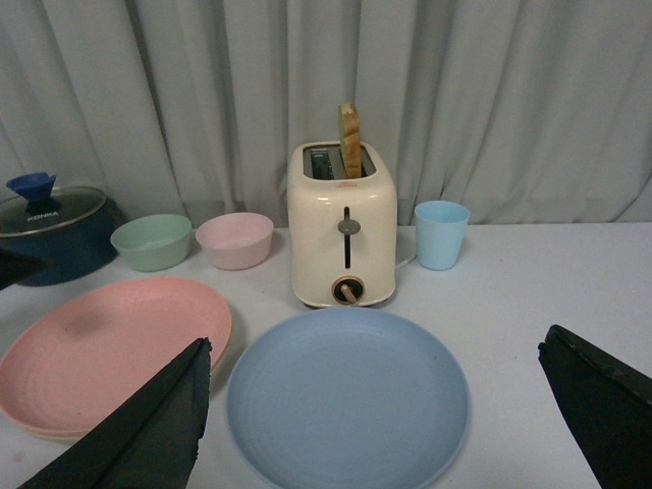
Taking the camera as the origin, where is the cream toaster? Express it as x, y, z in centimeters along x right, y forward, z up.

(1.8, 44.6, 3.4)

